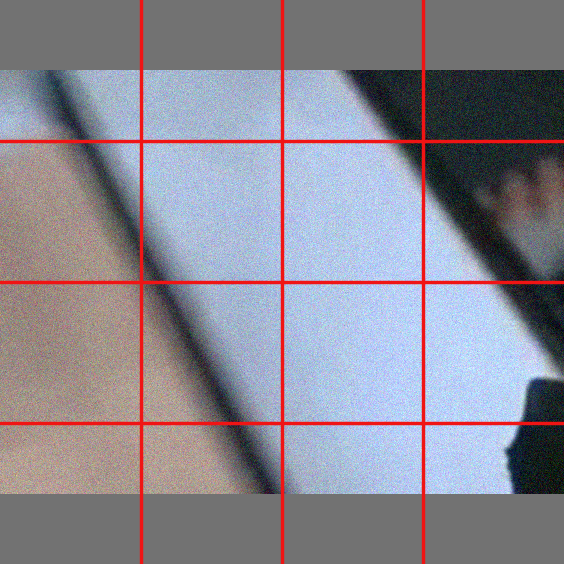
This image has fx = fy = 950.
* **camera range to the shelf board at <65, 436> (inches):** 12.0
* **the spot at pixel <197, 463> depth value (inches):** 11.9
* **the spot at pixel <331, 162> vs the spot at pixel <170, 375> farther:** spot at pixel <331, 162>
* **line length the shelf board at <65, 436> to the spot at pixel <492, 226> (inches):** 11.7
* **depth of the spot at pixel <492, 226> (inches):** 20.7
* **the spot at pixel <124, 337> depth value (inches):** 12.7
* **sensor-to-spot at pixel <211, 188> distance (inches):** 20.9
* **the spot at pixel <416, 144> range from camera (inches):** 21.5
